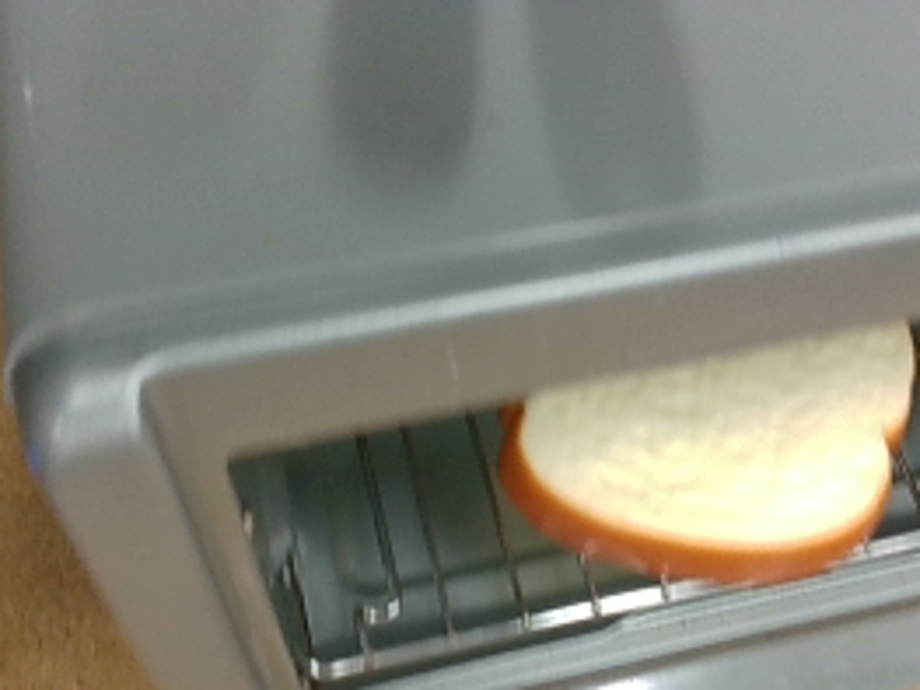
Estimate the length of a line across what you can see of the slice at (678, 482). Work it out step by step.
Actual size ≈ 9.5 cm
Endpoints: (522, 514), (900, 438)
Size in the image = √((900 - 522)² + (514 - 438)²) = 386 px
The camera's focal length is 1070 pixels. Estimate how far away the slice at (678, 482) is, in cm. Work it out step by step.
Depth = focal length × actual size / size in the image = 1070 × 9.5 / 386 = 26.3 cm
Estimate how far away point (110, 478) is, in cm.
16.6
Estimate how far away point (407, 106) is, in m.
0.183
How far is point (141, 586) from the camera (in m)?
0.189
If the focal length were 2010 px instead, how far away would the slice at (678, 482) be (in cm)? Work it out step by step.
Depth = focal length × actual size / size in the image = 2010 × 9.5 / 386 = 49.5 cm
